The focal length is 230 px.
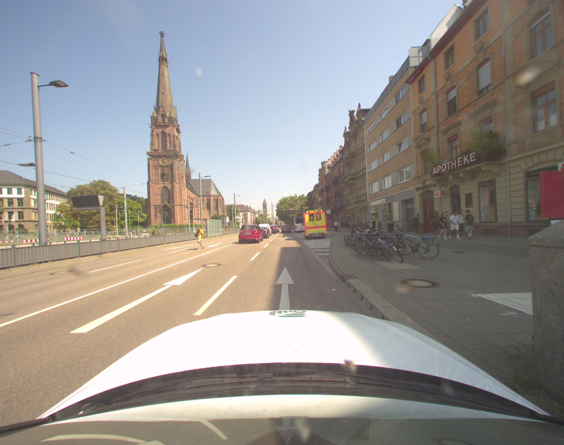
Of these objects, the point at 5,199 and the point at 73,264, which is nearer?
the point at 73,264

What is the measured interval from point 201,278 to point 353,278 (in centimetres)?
425

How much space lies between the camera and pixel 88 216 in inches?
2783

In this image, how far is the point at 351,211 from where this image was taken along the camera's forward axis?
146ft

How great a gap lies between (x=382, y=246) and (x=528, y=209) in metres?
10.5

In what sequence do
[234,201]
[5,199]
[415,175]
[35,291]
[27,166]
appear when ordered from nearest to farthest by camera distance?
[35,291], [27,166], [415,175], [234,201], [5,199]

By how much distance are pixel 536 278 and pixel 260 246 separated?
1465 centimetres

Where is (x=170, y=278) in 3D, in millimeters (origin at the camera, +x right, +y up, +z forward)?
(-3241, -1614, 6659)

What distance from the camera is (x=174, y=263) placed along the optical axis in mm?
9749

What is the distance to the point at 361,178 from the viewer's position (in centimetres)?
3839

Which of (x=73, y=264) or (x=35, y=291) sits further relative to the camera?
(x=73, y=264)

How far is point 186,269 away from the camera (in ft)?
26.2

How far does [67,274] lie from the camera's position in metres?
8.86

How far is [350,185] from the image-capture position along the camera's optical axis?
43.6 m

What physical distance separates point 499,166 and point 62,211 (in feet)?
313

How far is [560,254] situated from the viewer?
64.6 inches

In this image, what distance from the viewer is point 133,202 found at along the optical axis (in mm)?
79570

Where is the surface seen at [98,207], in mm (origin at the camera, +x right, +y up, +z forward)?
(-11353, 911, 14222)

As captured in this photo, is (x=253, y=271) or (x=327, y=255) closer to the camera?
(x=253, y=271)

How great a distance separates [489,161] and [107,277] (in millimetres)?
19821

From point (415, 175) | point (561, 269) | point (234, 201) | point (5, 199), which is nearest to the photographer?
point (561, 269)

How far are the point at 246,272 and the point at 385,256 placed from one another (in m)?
5.44

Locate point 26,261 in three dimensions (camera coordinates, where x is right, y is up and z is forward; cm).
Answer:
(-1095, -164, 986)
